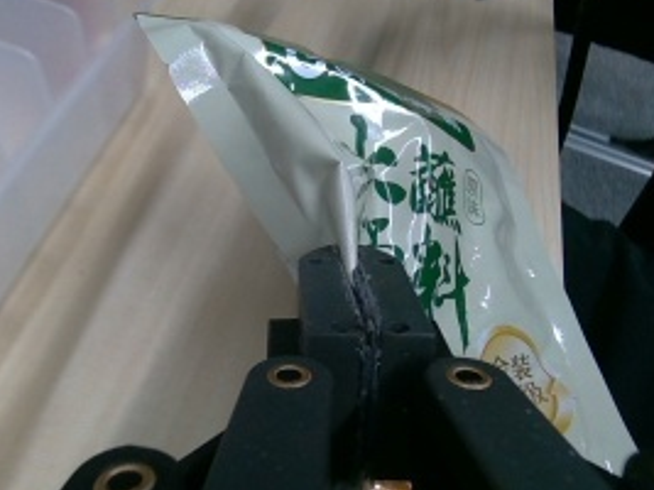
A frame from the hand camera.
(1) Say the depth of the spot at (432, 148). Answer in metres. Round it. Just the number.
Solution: 0.13
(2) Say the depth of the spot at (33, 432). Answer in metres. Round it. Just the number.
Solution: 0.15
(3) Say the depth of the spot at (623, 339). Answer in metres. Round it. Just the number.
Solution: 0.27
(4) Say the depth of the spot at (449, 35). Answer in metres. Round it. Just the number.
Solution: 0.32
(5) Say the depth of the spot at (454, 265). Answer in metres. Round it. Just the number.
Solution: 0.12
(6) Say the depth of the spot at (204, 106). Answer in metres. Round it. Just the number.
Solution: 0.11
